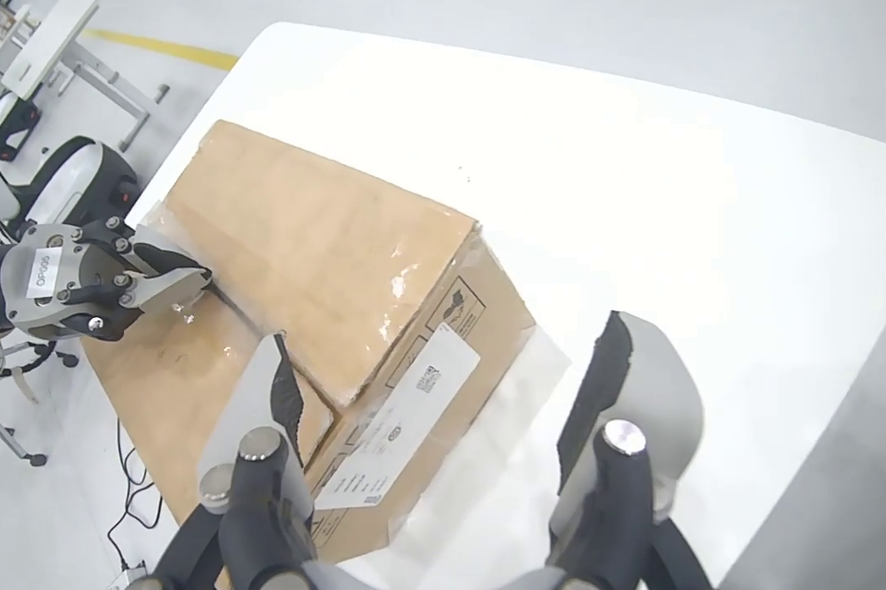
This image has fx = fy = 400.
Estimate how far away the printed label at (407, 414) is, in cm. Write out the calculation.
True size ≈ 12.7 cm
Opposite edges: (341, 508), (462, 339)
Apparent size = sqrt((462 - 341)^2 + (508 - 339)^2) = 208 px
Depth = focal length * true size / apparent size = 400 * 12.7 / 208 = 24.4 cm
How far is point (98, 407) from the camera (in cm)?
161.6
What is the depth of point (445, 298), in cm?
21.1
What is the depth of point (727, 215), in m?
0.301
